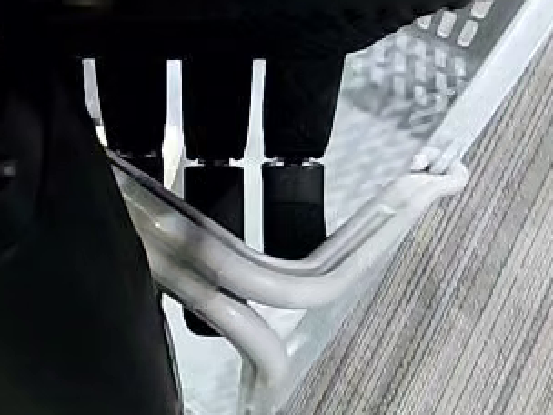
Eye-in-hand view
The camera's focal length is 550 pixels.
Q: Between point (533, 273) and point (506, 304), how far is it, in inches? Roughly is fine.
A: 2 inches
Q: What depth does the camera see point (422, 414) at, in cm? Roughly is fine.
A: 59 centimeters
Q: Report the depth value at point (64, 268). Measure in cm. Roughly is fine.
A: 6 centimeters
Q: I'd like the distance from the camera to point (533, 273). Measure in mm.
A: 652 millimeters
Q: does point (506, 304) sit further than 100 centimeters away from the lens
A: no
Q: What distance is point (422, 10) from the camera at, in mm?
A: 71 millimeters
